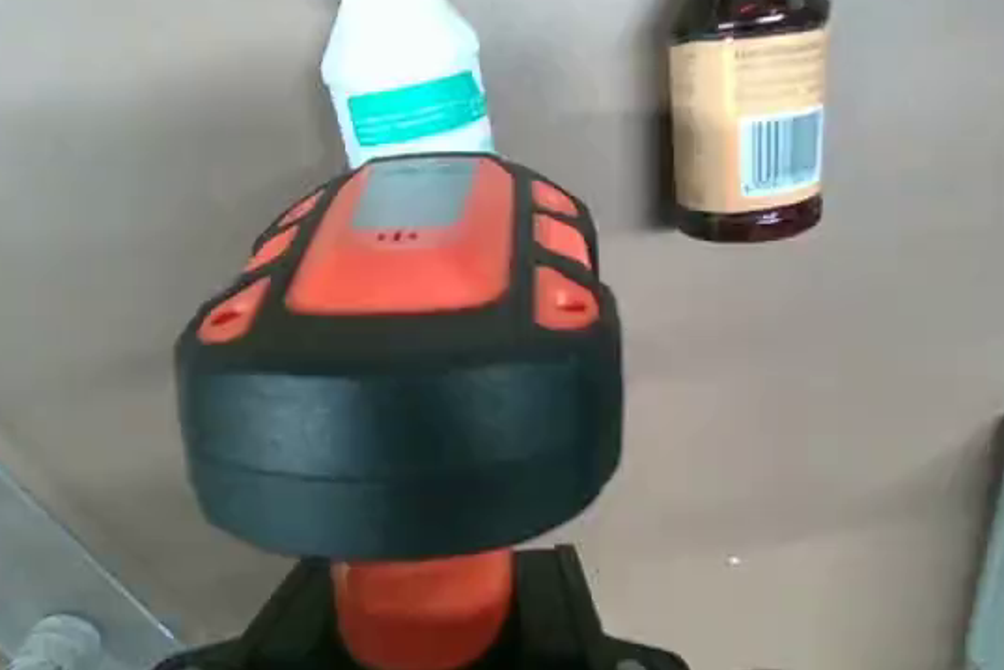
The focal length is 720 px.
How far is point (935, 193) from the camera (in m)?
0.252
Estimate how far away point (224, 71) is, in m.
0.228
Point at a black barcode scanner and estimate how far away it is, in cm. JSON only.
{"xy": [402, 366], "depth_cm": 7.6}
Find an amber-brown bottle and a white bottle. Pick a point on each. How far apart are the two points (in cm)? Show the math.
Amber-brown bottle: pixel (745, 84), depth: about 19.7 cm
White bottle: pixel (398, 56), depth: about 19.0 cm
Difference across the image: about 9.4 cm
Depth difference = 19.7 - 19.0 = 0.7 cm
Straight-line distance = sqrt(difference across the image^2 + depth difference^2) = sqrt(9.4^2 + 0.7^2) = 9.4 cm
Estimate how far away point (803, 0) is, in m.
0.191
